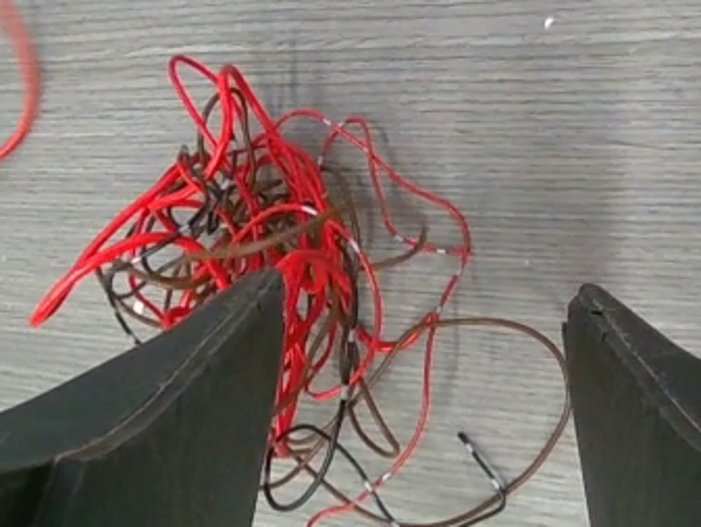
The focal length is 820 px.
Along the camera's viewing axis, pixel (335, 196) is 26.7 cm out.
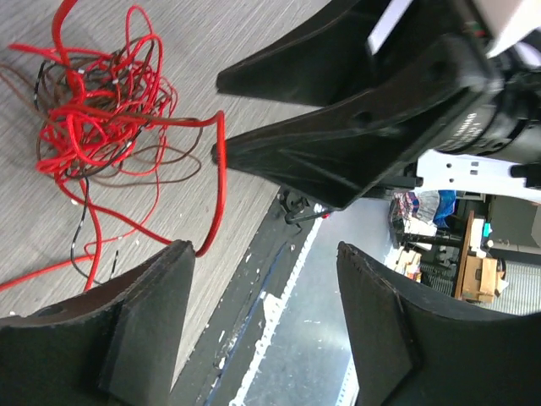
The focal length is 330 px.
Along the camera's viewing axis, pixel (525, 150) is 18.6 cm out.
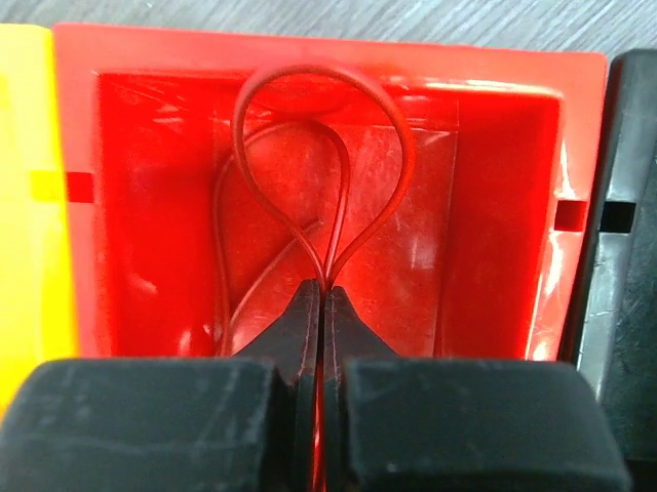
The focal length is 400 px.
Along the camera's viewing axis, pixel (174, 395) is 3.3 cm out.
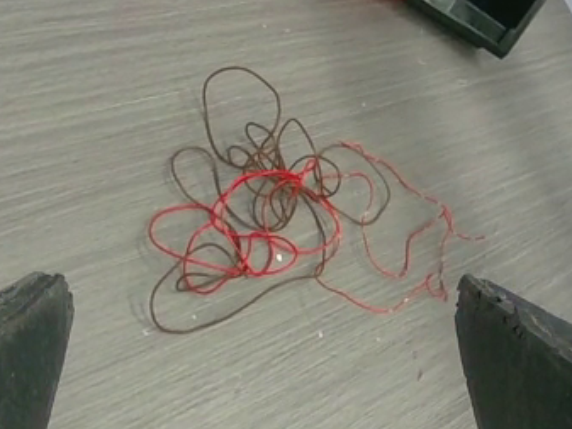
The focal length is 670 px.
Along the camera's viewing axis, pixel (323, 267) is 49.4 cm out.
